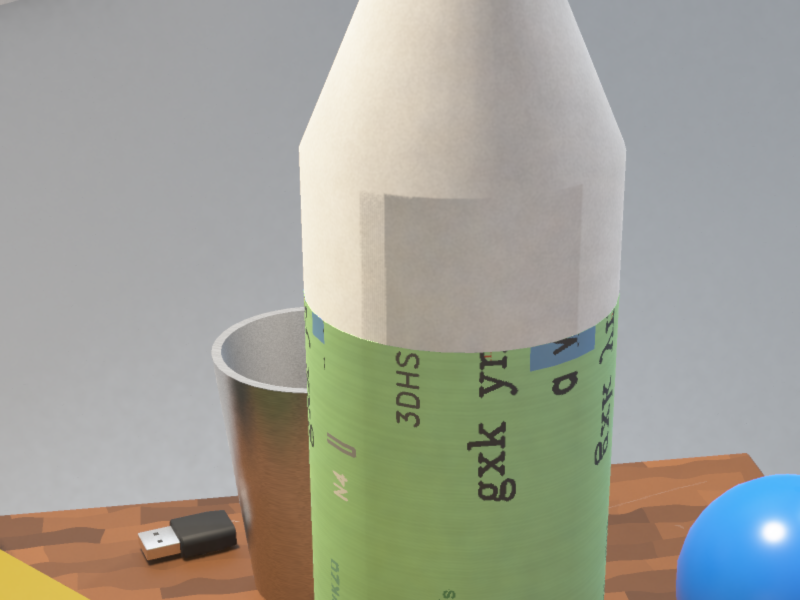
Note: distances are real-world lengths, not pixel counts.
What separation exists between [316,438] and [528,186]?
88mm

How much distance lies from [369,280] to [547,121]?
52 millimetres

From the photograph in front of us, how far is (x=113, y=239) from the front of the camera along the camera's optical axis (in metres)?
2.63

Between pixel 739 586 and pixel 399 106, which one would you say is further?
pixel 739 586

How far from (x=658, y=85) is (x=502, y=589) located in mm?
3224

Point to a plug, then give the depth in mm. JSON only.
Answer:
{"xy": [190, 536], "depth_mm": 543}

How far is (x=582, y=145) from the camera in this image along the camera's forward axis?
0.34 metres

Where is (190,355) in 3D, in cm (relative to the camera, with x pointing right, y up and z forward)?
(-29.5, -7.8, 220.8)

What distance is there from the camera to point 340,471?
37.2 centimetres

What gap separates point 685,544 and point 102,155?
8.864 feet

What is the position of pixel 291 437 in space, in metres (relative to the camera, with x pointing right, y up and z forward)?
(-0.033, -0.042, 0.480)

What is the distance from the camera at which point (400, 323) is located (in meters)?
0.34

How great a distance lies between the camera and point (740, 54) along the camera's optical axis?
3749 millimetres

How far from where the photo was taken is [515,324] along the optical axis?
34.4 cm

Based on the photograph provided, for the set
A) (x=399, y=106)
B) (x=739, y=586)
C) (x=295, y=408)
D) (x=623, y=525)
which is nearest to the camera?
(x=399, y=106)

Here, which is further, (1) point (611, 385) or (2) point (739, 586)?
(2) point (739, 586)

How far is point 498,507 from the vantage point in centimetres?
36.1

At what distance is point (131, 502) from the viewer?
6.021ft
